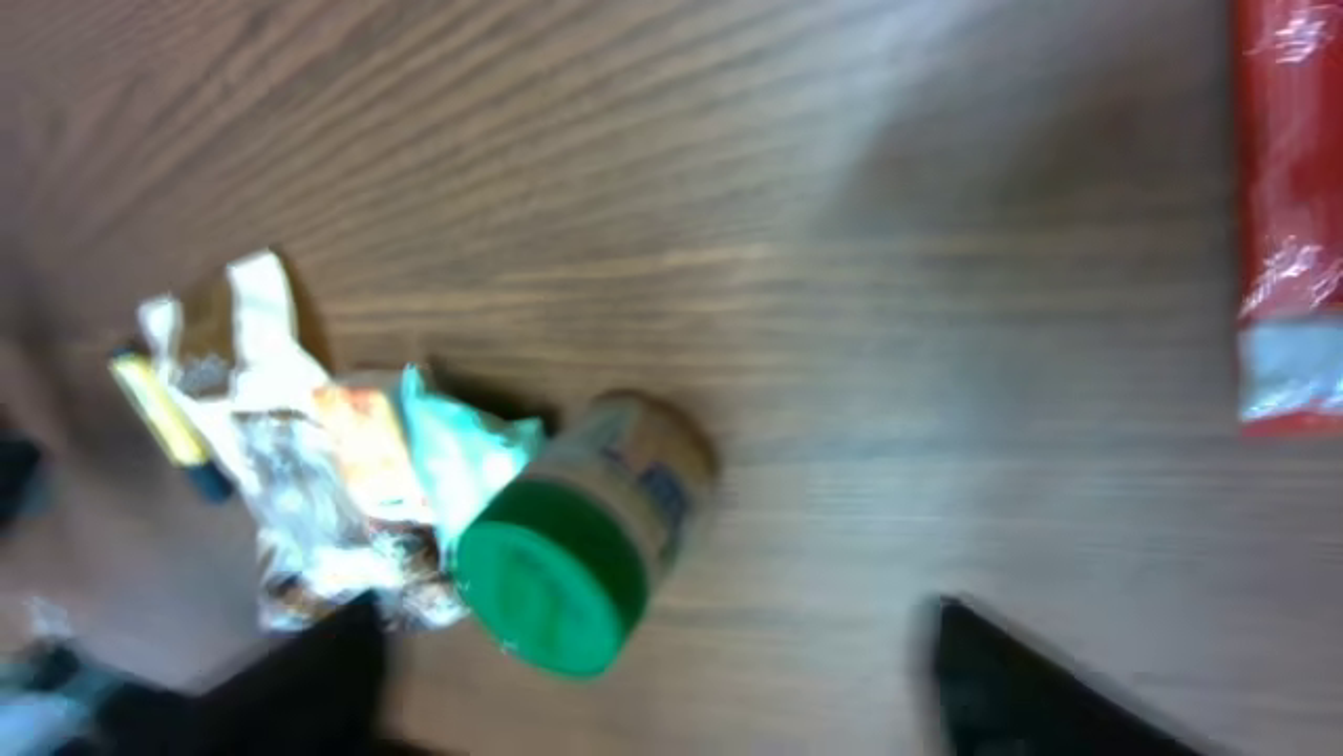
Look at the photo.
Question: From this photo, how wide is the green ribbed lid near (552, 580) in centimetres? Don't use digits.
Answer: Six centimetres.

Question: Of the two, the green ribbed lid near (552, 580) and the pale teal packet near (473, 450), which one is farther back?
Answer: The pale teal packet.

